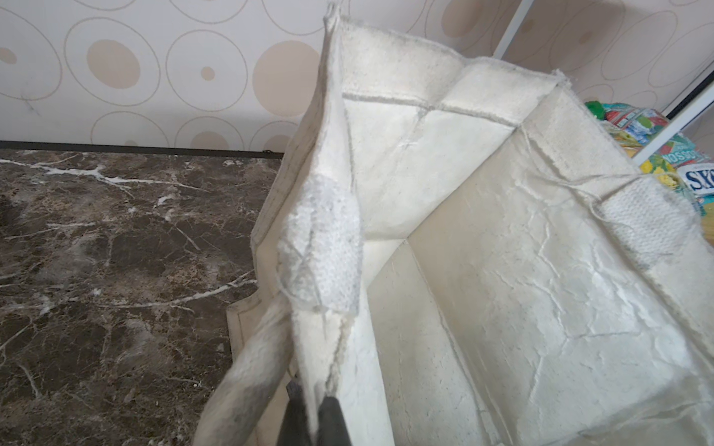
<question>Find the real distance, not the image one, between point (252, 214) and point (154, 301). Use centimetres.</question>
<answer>Approximately 15.7 cm.</answer>
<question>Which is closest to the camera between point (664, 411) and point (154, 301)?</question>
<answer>Point (664, 411).</answer>
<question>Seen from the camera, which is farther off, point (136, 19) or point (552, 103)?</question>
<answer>Point (136, 19).</answer>
